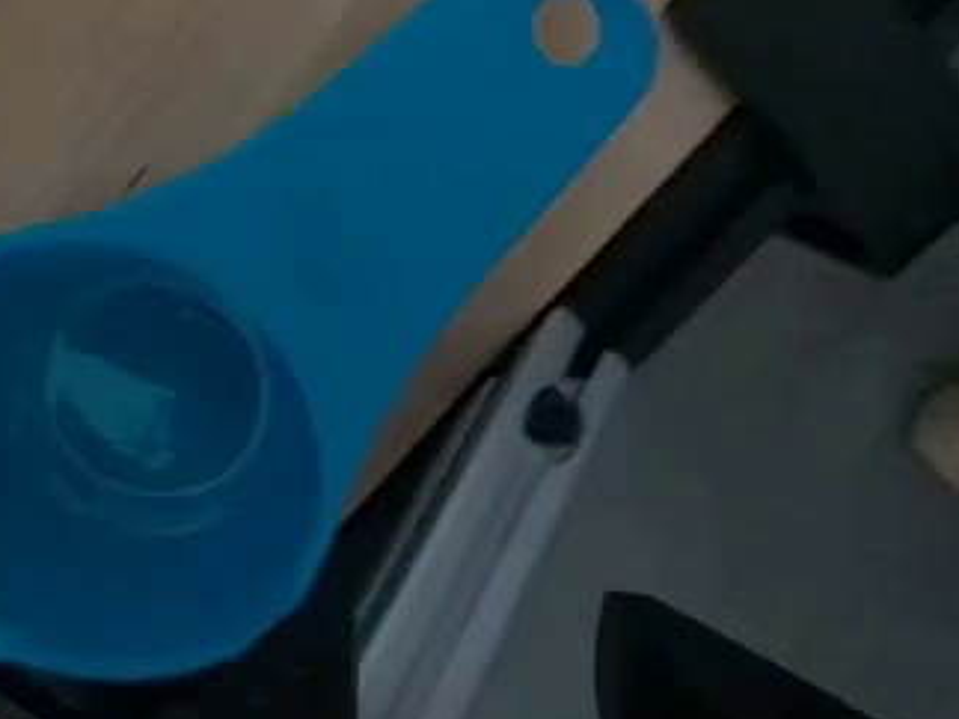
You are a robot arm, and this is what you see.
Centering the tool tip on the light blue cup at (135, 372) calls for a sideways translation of 5.7 cm left.
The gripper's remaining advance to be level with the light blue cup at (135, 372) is 7.1 cm.
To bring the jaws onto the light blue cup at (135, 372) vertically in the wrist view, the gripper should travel 1.3 cm up.
